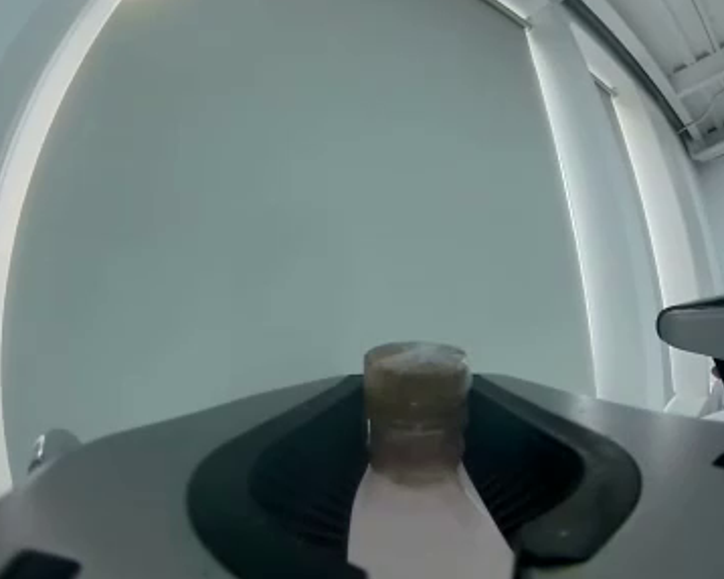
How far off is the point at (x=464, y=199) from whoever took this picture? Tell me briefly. Depth: 74.7 centimetres.
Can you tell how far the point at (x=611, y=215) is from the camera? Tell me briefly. 86.4 centimetres from the camera.
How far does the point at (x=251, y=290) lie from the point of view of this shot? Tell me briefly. 53.0 centimetres.
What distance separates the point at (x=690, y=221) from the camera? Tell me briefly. Looks like 157.6 centimetres.
